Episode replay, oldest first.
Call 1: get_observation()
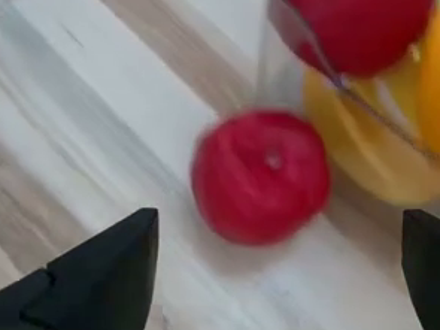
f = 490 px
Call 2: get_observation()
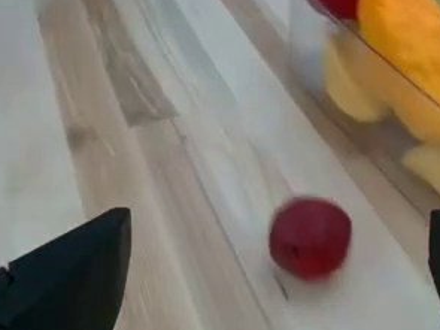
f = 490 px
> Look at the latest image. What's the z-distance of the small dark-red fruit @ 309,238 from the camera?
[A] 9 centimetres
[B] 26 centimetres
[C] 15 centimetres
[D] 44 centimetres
[B] 26 centimetres
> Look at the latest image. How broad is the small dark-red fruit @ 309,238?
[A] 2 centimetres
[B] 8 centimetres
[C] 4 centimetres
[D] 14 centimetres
[C] 4 centimetres
